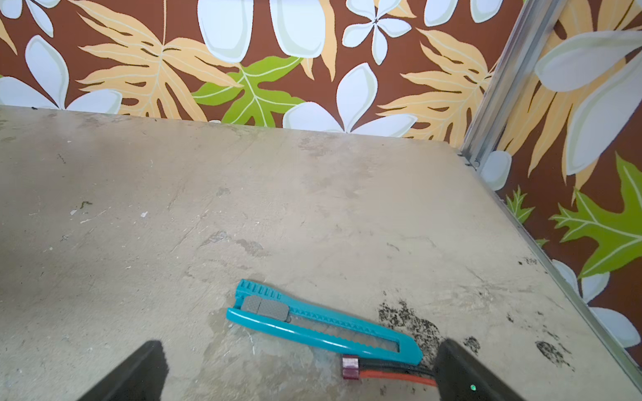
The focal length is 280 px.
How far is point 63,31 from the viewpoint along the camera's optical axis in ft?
1.272

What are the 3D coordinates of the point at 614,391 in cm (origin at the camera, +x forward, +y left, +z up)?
(21.3, -20.3, -12.5)

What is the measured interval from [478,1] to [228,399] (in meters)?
0.516

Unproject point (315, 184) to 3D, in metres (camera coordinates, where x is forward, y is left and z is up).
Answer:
(0.356, 0.008, 0.019)

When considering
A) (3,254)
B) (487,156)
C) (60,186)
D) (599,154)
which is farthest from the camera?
(487,156)

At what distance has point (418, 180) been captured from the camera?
39.4 centimetres

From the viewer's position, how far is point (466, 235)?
1.043 ft

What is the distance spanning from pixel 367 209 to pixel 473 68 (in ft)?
0.971

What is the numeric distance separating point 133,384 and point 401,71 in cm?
47.6

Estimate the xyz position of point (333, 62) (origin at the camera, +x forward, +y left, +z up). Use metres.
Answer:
(0.433, -0.017, 0.200)

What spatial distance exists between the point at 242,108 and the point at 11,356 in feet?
1.287

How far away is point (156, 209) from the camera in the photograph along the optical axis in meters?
0.286

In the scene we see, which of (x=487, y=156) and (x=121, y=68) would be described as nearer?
(x=121, y=68)

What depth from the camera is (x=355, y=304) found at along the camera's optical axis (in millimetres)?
234

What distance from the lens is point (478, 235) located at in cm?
32.0

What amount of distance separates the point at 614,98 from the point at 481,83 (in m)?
0.172

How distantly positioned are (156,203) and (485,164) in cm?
51.9

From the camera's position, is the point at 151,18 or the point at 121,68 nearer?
the point at 151,18

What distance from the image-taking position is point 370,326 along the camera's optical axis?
0.211m

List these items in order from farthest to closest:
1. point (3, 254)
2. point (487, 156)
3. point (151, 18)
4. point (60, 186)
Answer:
point (487, 156) > point (151, 18) > point (60, 186) > point (3, 254)

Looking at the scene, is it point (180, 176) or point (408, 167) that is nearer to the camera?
point (180, 176)

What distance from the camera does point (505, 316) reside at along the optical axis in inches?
9.69

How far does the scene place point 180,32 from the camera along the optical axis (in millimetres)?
398
